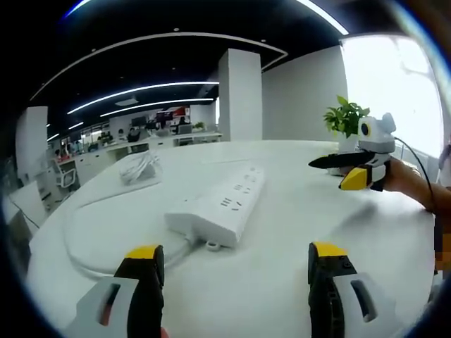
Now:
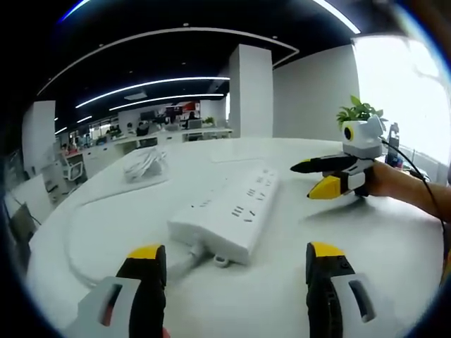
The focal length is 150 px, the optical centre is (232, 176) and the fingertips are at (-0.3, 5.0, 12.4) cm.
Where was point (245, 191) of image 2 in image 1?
[233, 186]
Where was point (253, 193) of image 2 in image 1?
[240, 188]
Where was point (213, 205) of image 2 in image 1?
[205, 198]
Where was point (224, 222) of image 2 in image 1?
[214, 211]
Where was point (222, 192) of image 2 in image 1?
[212, 188]
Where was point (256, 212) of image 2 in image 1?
[242, 203]
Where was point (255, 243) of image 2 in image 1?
[243, 231]
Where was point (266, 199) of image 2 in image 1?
[252, 193]
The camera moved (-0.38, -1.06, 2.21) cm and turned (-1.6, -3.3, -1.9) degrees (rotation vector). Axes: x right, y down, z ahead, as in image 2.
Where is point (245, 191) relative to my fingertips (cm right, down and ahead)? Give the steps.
In image 1: (233, 186)
Lens distortion: small
Corrected for the turn = (233, 186) rotated by (1.6, 3.3, 1.9) degrees = (241, 182)
Disparity in y = 182 - 191 = -9 px, too small to triangulate
Depth ≈ 19.1 cm
Right of the camera = (x - centre x) · depth / focal length = (245 - 232) · 19.1 / 150 = 1.7 cm
Down from the camera = (y - centre y) · depth / focal length = (191 - 176) · 19.1 / 150 = 1.9 cm
From the fingertips = (right, down, depth) - fingertips = (1.7, 1.9, 19.1) - (-0.3, 5.0, 12.4) = (2.0, -3.1, 6.7) cm
If I closed now, would that point be between the fingertips? no
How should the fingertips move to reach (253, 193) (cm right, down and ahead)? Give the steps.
In image 1: (240, 188)
Lens distortion: small
Corrected for the turn = (240, 188) rotated by (1.6, 3.3, 1.9) degrees = (248, 184)
Disparity in y = 184 - 193 = -9 px, too small to triangulate
Depth ≈ 19.0 cm
Right of the camera = (x - centre x) · depth / focal length = (253 - 232) · 19.0 / 150 = 2.7 cm
Down from the camera = (y - centre y) · depth / focal length = (193 - 176) · 19.0 / 150 = 2.2 cm
From the fingertips = (right, down, depth) - fingertips = (2.7, 2.2, 19.0) - (-0.3, 5.0, 12.4) = (3.0, -2.8, 6.6) cm
If I closed now, would that point be between the fingertips? no
